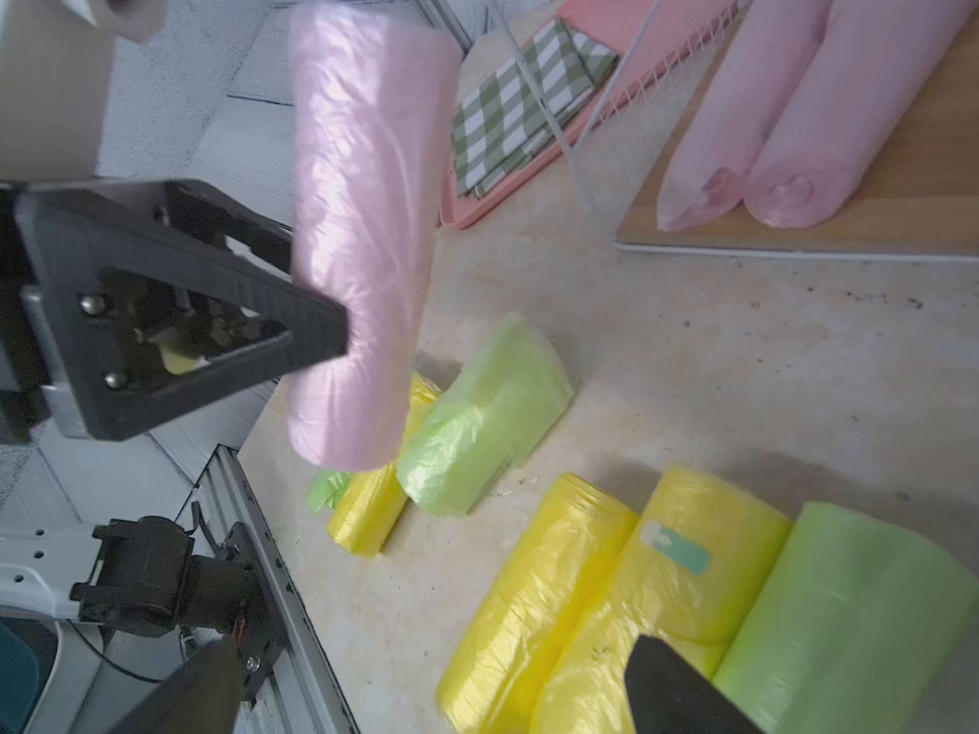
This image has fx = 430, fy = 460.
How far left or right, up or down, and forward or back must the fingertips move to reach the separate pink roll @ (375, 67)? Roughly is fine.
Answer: In the end effector's own frame, reaching the separate pink roll @ (375, 67) takes a move of 16 mm left, 110 mm up and 65 mm forward.
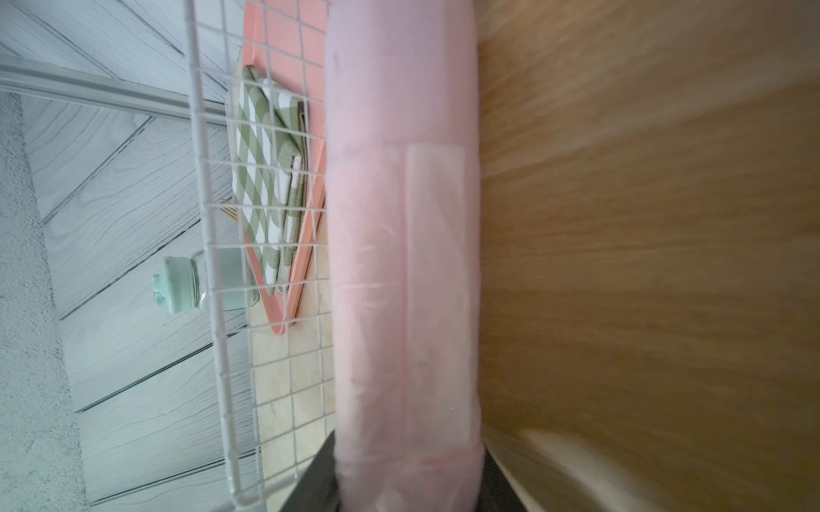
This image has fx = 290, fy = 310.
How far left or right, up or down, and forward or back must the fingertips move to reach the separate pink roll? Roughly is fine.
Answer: In the end effector's own frame, reaching the separate pink roll takes a move of 2 mm left, 100 mm up and 13 mm forward.
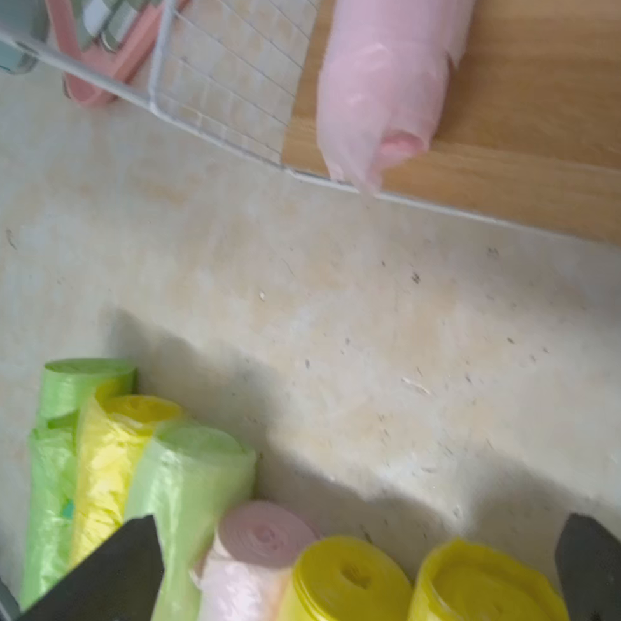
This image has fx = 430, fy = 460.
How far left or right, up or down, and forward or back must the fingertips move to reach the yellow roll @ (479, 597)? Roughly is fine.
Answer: In the end effector's own frame, reaching the yellow roll @ (479, 597) takes a move of 36 mm right, 54 mm down and 17 mm forward.
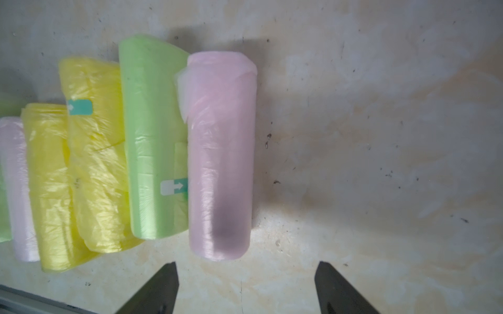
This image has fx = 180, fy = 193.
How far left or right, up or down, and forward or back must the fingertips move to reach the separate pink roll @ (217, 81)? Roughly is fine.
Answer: In the end effector's own frame, reaching the separate pink roll @ (217, 81) takes a move of 20 mm left, 83 mm up and 57 mm forward.
